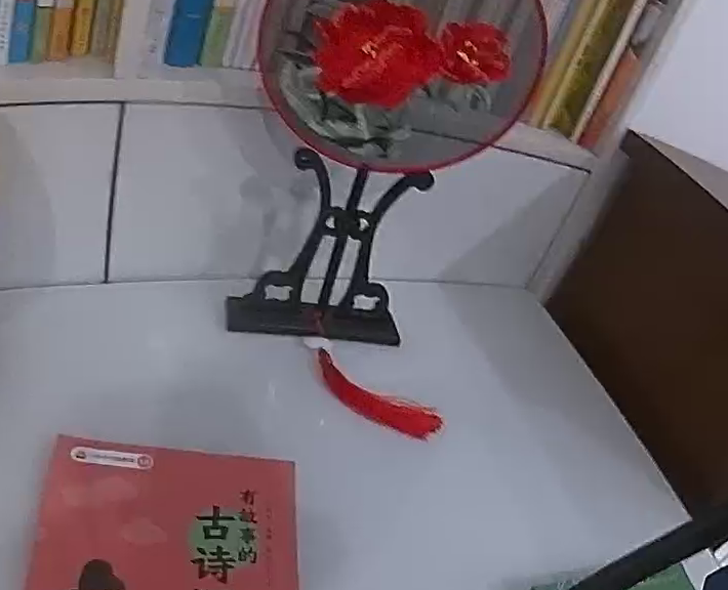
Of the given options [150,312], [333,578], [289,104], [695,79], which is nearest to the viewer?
[333,578]

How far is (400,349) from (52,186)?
1.110ft

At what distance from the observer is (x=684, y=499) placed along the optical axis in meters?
0.558

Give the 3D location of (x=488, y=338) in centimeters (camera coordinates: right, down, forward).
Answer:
(12.8, 4.3, 64.4)

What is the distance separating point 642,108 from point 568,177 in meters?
0.119

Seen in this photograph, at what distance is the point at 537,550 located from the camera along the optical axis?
43.3cm

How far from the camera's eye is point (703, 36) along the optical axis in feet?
1.915

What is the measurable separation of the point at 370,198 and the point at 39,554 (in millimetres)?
383

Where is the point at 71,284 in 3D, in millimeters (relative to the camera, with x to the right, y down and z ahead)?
(-259, -20, 524)

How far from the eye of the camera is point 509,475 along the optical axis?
0.488 metres

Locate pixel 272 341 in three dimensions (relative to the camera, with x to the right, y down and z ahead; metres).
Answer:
(-0.078, 0.039, 0.534)

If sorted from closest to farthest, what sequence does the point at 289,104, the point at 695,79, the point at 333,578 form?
the point at 333,578, the point at 289,104, the point at 695,79

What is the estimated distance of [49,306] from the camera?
1.612ft

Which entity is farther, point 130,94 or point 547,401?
point 547,401

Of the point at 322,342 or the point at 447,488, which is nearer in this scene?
the point at 447,488

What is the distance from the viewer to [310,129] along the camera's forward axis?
45.7 centimetres

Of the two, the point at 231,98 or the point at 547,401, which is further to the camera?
the point at 547,401

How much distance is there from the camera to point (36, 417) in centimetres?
39.7

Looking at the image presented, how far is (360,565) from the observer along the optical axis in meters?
0.379

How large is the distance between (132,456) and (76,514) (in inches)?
2.35

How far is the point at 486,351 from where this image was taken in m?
0.621

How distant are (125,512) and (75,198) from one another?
0.267m

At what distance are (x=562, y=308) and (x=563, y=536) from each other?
36.3 cm
